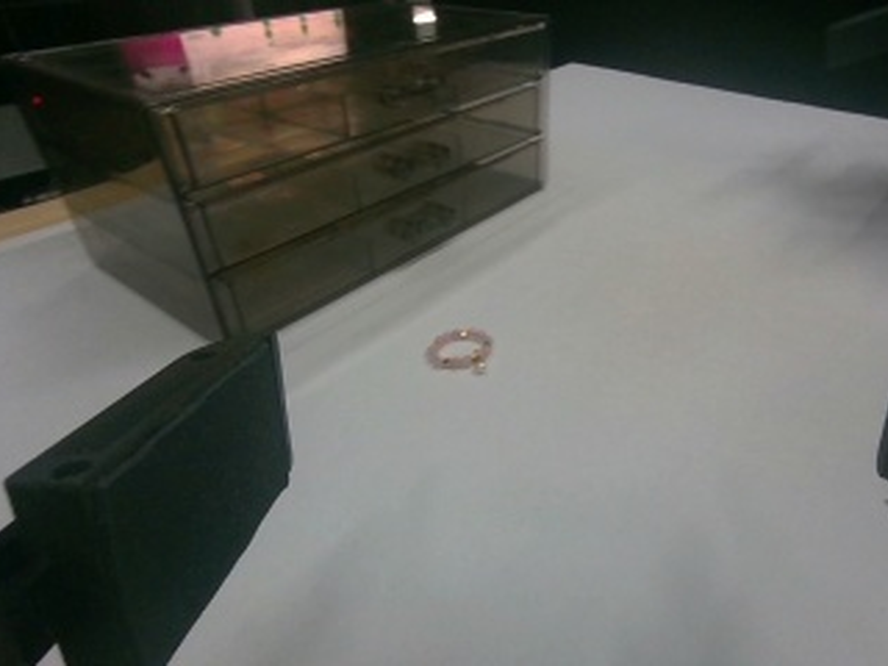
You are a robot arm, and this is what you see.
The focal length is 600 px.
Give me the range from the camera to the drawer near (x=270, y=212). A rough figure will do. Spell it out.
two hundred fifty-two millimetres
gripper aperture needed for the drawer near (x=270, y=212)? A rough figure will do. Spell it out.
twenty-eight millimetres
